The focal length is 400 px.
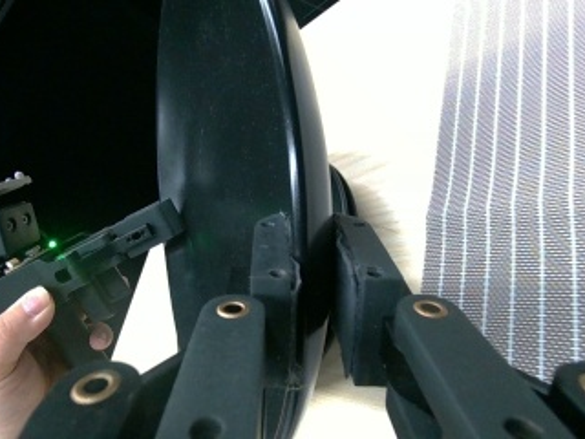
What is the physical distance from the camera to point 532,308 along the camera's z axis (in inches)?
7.42

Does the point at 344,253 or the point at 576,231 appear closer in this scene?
the point at 344,253

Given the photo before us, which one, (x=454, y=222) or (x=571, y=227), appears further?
(x=454, y=222)

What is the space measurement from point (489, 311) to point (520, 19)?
188mm

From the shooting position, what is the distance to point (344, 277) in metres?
0.08

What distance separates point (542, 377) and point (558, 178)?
0.314 ft

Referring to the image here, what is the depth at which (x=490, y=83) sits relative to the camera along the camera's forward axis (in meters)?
0.26

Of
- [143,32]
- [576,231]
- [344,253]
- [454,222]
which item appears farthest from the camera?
[143,32]

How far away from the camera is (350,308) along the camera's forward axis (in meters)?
0.08

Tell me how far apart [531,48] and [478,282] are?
146 millimetres

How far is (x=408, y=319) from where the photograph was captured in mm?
68

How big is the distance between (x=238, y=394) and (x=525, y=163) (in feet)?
0.72

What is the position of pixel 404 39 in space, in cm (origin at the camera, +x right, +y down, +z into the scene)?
(9.5, -15.3, 34.0)

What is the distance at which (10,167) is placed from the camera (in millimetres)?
1084

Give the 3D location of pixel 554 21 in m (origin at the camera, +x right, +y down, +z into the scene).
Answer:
(0.154, -0.117, 0.238)

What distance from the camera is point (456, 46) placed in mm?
291

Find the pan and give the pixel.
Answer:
(231, 156)

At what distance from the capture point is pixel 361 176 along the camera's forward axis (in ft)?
1.03
